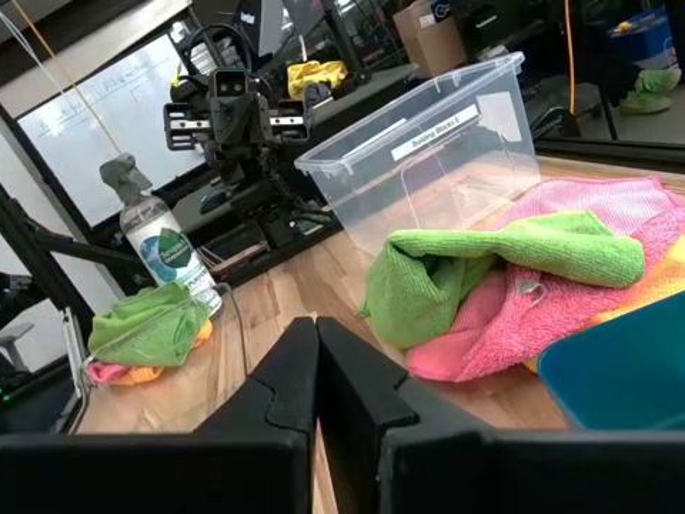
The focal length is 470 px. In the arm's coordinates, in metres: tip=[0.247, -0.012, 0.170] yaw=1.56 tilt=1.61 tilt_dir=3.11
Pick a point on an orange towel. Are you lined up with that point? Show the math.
Orange towel: pixel (674, 276)
Where the gripper would land if lowered straight down: below the picture
Offset right in the picture: about 0.195 m
Offset up in the picture: about 0.181 m
Picture right, in the arm's axes = (cos(yaw), sin(yaw)) = (cos(1.56), sin(1.56)) = (0.011, 1.000)
Picture up, in the arm's axes = (-sin(yaw), cos(yaw)) = (-1.000, 0.011)
Move = offset right * picture right + offset up * picture up = 0.195 * (0.011, 1.000) + 0.181 * (-1.000, 0.011) = (-0.179, 0.197) m
Goal = tip + move = (0.247, -0.012) + (-0.179, 0.197) = (0.068, 0.185) m
Length of the move = sqrt((-0.179)^2 + 0.197^2) = 0.266 m
Lined up (within 0.02 m)? 0.266 >= 0.02, so no
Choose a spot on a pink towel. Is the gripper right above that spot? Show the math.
Pink towel: pixel (528, 307)
Where the gripper would land if lowered straight down: below the picture
Offset right in the picture: about 0.105 m
Offset up in the picture: about 0.183 m
Picture right, in the arm's axes = (cos(yaw), sin(yaw)) = (cos(1.56), sin(1.56)) = (0.011, 1.000)
Picture up, in the arm's axes = (-sin(yaw), cos(yaw)) = (-1.000, 0.011)
Move = offset right * picture right + offset up * picture up = 0.105 * (0.011, 1.000) + 0.183 * (-1.000, 0.011) = (-0.182, 0.107) m
Goal = tip + move = (0.247, -0.012) + (-0.182, 0.107) = (0.065, 0.095) m
Length of the move = sqrt((-0.182)^2 + 0.107^2) = 0.211 m
Lined up (within 0.02 m)? 0.211 >= 0.02, so no
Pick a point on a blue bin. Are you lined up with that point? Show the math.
Blue bin: pixel (632, 373)
Where the gripper would land if lowered straight down: below the picture
Offset right in the picture: about 0.103 m
Offset up in the picture: about 0.081 m
Picture right, in the arm's axes = (cos(yaw), sin(yaw)) = (cos(1.56), sin(1.56)) = (0.011, 1.000)
Picture up, in the arm's axes = (-sin(yaw), cos(yaw)) = (-1.000, 0.011)
Move = offset right * picture right + offset up * picture up = 0.103 * (0.011, 1.000) + 0.081 * (-1.000, 0.011) = (-0.080, 0.104) m
Goal = tip + move = (0.247, -0.012) + (-0.080, 0.104) = (0.167, 0.092) m
Length of the move = sqrt((-0.080)^2 + 0.104^2) = 0.131 m
Lined up (within 0.02 m)? 0.131 >= 0.02, so no
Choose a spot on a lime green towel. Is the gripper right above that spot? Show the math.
Lime green towel: pixel (430, 266)
Where the gripper would land if lowered straight down: below the picture
Offset right in the picture: about 0.065 m
Offset up in the picture: about 0.230 m
Picture right, in the arm's axes = (cos(yaw), sin(yaw)) = (cos(1.56), sin(1.56)) = (0.011, 1.000)
Picture up, in the arm's axes = (-sin(yaw), cos(yaw)) = (-1.000, 0.011)
Move = offset right * picture right + offset up * picture up = 0.065 * (0.011, 1.000) + 0.230 * (-1.000, 0.011) = (-0.229, 0.068) m
Goal = tip + move = (0.247, -0.012) + (-0.229, 0.068) = (0.018, 0.056) m
Length of the move = sqrt((-0.229)^2 + 0.068^2) = 0.239 m
Lined up (within 0.02 m)? 0.239 >= 0.02, so no
